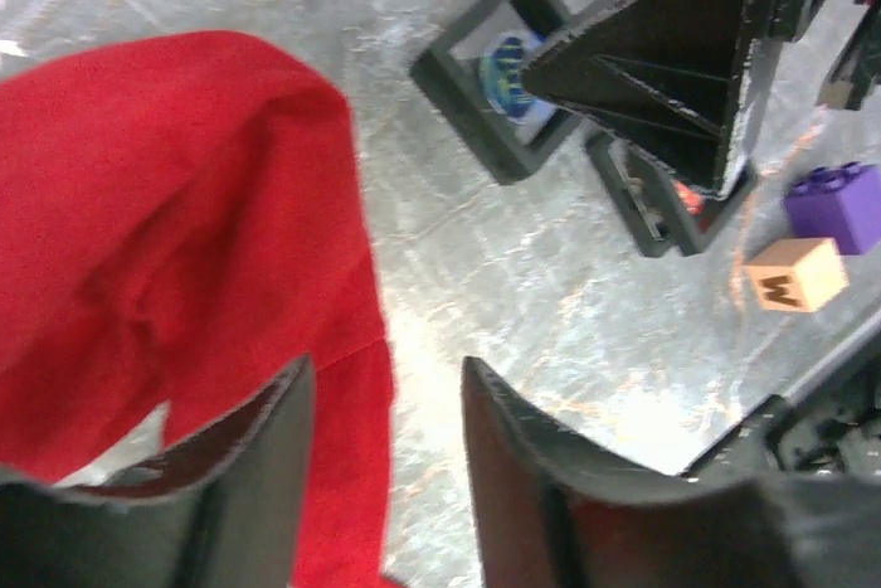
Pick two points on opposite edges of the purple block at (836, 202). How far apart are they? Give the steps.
Real size ~ 5.1 cm
Opposite edges: (824, 167), (855, 254)
Apparent size = sqrt((855 - 824)**2 + (254 - 167)**2) = 92 px
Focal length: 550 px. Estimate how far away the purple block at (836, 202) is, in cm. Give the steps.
Distance = focal length * real size / apparent size = 550 * 5.1 / 92 = 30.5 cm
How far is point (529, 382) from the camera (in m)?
0.27
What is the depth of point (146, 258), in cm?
15.8
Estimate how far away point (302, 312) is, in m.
0.17
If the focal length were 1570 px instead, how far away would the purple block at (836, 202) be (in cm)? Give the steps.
Distance = focal length * real size / apparent size = 1570 * 5.1 / 92 = 87.0 cm
